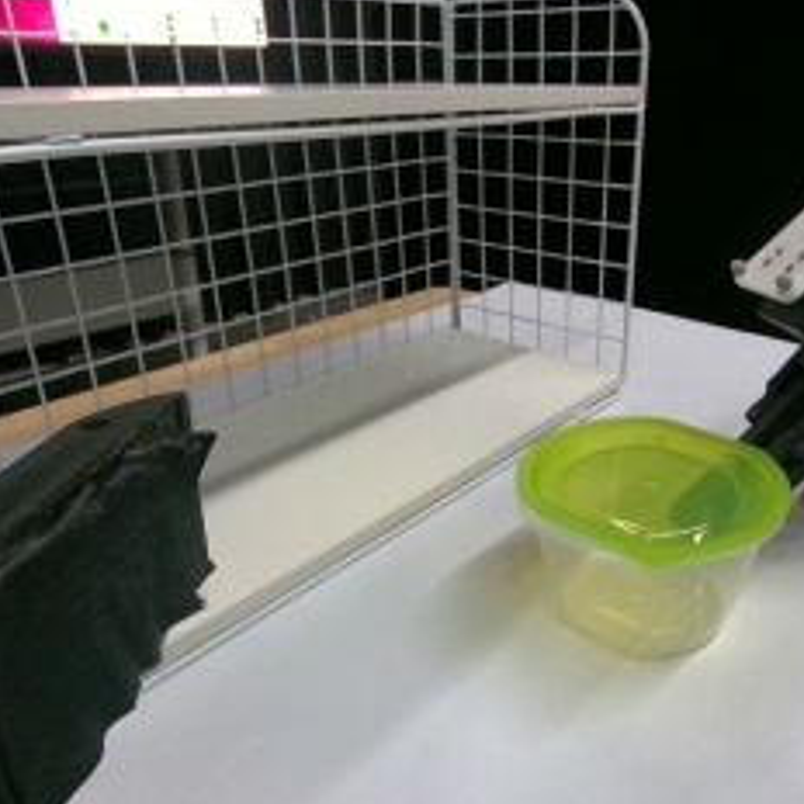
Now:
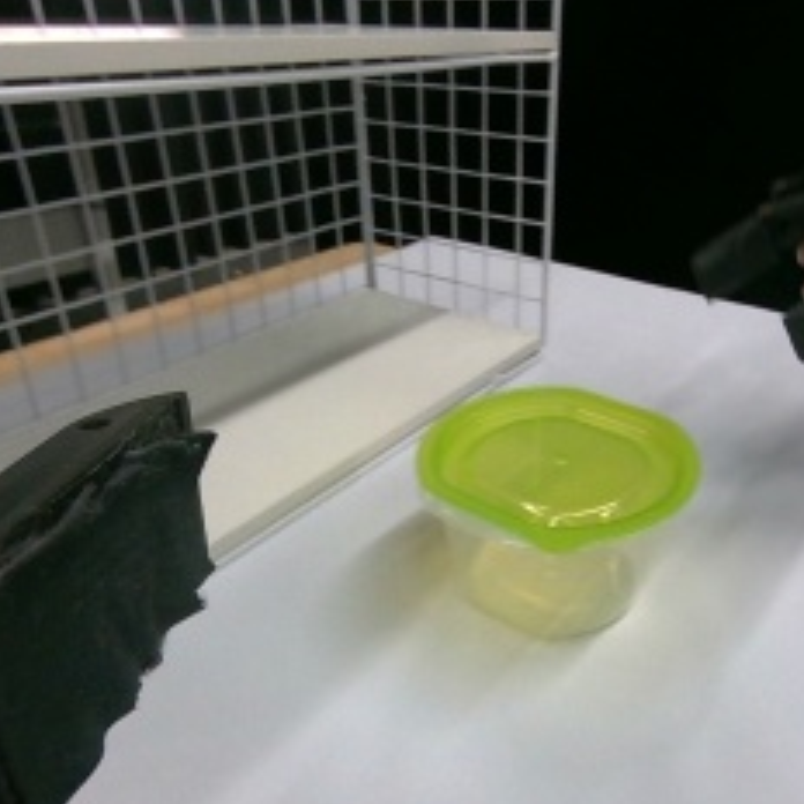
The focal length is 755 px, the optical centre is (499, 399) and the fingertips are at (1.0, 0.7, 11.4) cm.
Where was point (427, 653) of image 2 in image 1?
[520, 667]
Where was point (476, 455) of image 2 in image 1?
[572, 477]
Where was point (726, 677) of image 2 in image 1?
out of view
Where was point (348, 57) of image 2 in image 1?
[443, 110]
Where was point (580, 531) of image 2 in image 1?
[674, 549]
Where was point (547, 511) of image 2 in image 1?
[641, 530]
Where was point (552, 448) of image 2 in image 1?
[645, 473]
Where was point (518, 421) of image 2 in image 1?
[611, 447]
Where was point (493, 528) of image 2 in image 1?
[592, 543]
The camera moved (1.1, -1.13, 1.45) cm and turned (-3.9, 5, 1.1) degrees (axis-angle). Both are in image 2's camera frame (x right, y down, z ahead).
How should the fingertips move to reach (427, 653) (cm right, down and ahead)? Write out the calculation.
In image 1: (520, 667)
Lens distortion: small
Without the rotation = (520, 667) rotated by (3.9, -5, -1.1) degrees = (459, 611)
Parallax in y = 611 - 653 = -42 px
Pixels from centre = 611 - 399 = 212 px
Depth = (focal length * move down - pixels from centre * move ahead) / parallax = (755 * (-1.13) - 212 * 1.45) / (-42) = (-853.15 - 307.4) / (-42) = -1160.55 / (-42) = 27.6 cm
Right of the camera = (x - centre x) * depth / focal length = (427 - 499) * 27.6 / 755 = -2.6 cm
Down from the camera = (y - centre y) * depth / focal length = (653 - 399) * 27.6 / 755 = 9.3 cm
From the fingertips = (right, down, depth) - fingertips = (-2.6, 9.3, 27.6) - (1.0, 0.7, 11.4) = (-3.6, 8.6, 16.2) cm
Between the fingers? no
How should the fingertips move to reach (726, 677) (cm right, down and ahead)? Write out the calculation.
In image 1: out of view, so can't triangulate
Depth by eye ~ 27.1 cm
Right of the camera = (x - centre x) * depth / focal length = (726 - 499) * 27.1 / 755 = 8.1 cm
Down from the camera = (y - centre y) * depth / focal length = (677 - 399) * 27.1 / 755 = 10.0 cm
From the fingertips = (right, down, depth) - fingertips = (8.1, 10.0, 27.1) - (1.0, 0.7, 11.4) = (7.1, 9.3, 15.7) cm
Between the fingers? no
